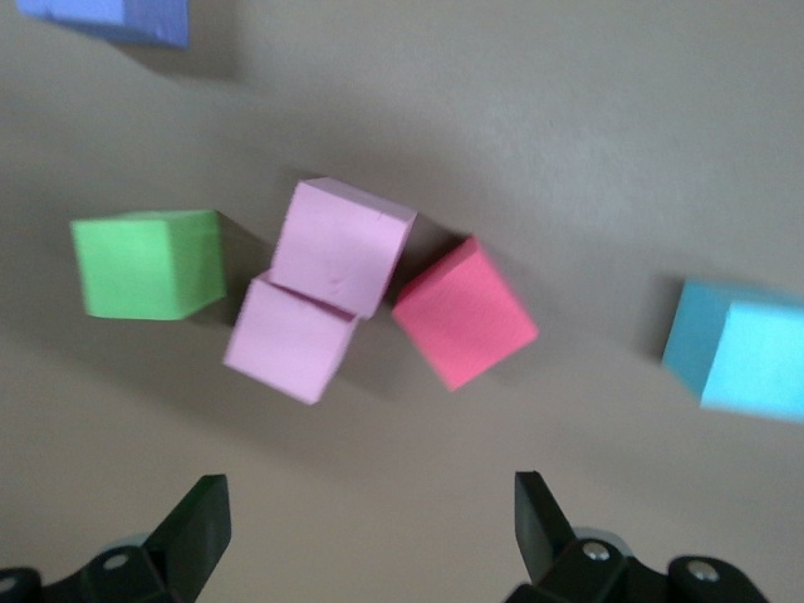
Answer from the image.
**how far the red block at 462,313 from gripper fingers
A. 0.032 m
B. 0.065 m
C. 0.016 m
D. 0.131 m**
D

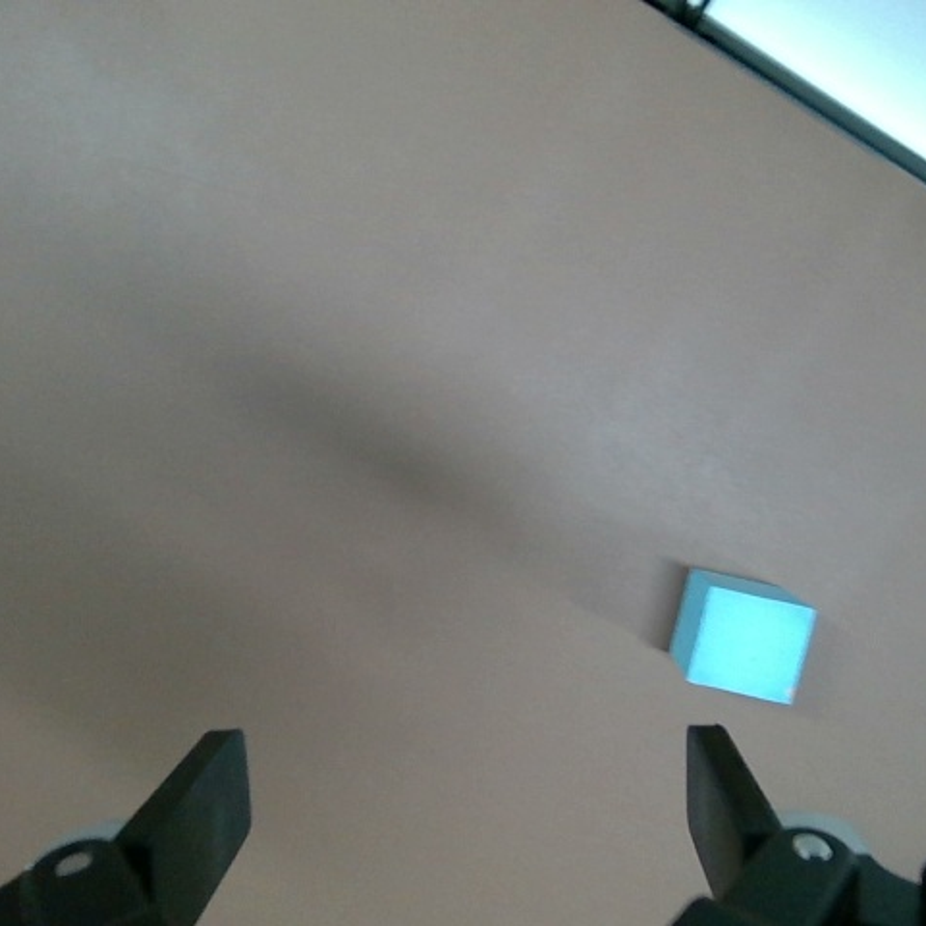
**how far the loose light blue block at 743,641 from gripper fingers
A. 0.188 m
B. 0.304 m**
B

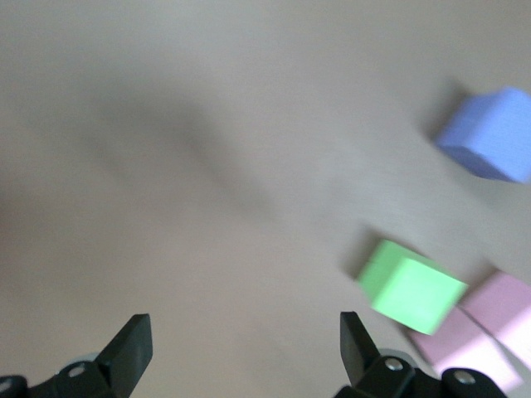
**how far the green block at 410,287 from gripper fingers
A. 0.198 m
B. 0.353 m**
A

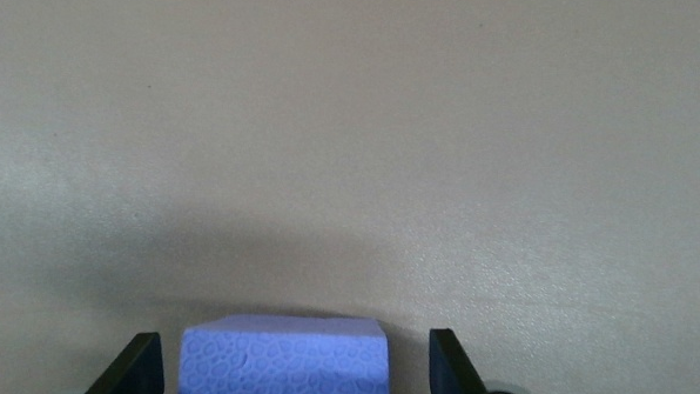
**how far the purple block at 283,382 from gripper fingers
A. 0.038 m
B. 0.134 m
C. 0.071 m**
A

